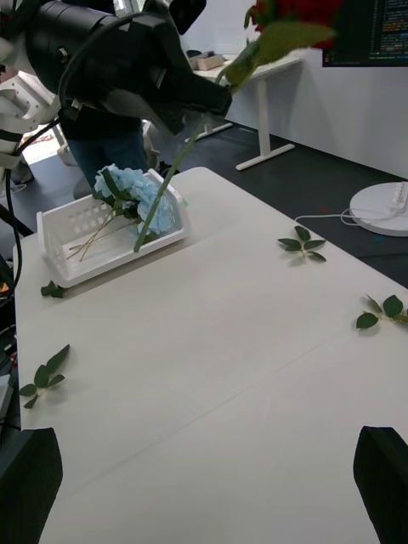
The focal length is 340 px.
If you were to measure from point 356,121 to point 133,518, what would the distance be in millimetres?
2604

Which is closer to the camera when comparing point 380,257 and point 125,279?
point 125,279

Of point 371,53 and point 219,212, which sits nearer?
point 219,212

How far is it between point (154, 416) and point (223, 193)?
2.388 ft

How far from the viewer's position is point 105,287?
32.31 inches

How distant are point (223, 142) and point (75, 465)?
11.101 feet

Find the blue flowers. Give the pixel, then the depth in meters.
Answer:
[135, 190], 0.847 meters

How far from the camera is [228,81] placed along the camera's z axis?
1.017ft

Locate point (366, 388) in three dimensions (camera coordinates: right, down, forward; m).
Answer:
(0.252, 0.173, 0.500)

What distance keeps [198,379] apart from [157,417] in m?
0.091

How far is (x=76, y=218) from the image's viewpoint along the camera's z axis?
99.7 cm

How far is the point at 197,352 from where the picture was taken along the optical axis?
615mm

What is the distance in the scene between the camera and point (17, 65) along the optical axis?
1.138 feet

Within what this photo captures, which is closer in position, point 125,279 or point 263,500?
point 263,500

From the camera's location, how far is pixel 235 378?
1.829ft

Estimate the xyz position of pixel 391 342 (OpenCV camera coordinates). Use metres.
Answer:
(0.316, 0.115, 0.548)

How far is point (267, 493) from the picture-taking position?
424 mm

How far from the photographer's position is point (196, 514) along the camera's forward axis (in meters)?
0.423
